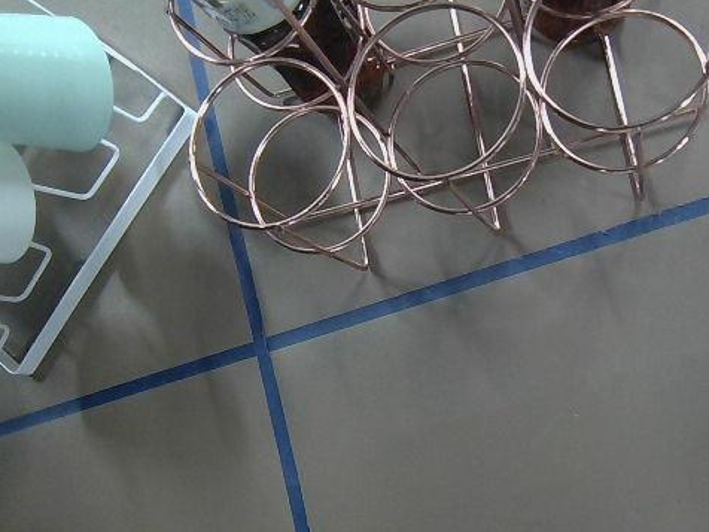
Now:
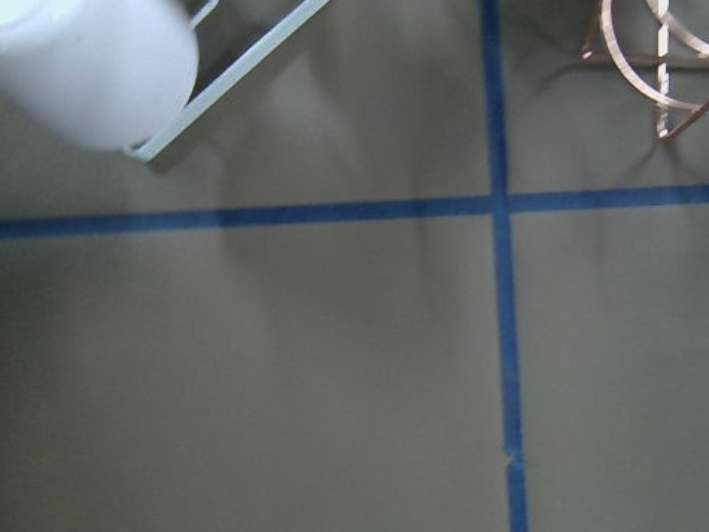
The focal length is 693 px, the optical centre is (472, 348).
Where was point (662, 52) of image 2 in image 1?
[355, 200]
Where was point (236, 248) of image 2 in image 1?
[92, 422]
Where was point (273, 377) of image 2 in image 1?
[128, 515]
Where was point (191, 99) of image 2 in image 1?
[46, 322]
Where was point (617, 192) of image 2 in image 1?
[344, 316]
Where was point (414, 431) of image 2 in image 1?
out of view
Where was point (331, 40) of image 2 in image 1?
[131, 259]
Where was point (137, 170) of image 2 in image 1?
[27, 382]
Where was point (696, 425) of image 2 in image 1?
[445, 493]
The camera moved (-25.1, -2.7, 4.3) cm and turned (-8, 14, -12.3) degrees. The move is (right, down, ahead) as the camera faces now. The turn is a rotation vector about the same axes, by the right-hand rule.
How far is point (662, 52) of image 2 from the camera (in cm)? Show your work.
Same point in image 1: (355, 200)
Lens distortion: small
Without the rotation = (355, 200) rotated by (8, -14, 12.3) degrees = (212, 37)
Disparity in x = 212 - 662 = -450 px
Pixels from centre = 212 - 472 = -260 px
Depth = (focal length × move right - pixels from centre × move ahead) / disparity = (693 × (-25.1) - (-260) × 4.3) / (-450) = (-17394.3 - (-1118)) / (-450) = -16276.3 / (-450) = 36.2 cm
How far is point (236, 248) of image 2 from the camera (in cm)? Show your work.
Same point in image 1: (92, 422)
Lens distortion: small
Without the rotation = (92, 422) rotated by (8, -14, 12.3) degrees = (-167, 210)
Disparity in x = -167 - 236 = -403 px
Pixels from centre = -167 - 472 = -639 px
Depth = (focal length × move right - pixels from centre × move ahead) / disparity = (693 × (-25.1) - (-639) × 4.3) / (-403) = (-17394.3 - (-2747.7)) / (-403) = -14646.6 / (-403) = 36.3 cm
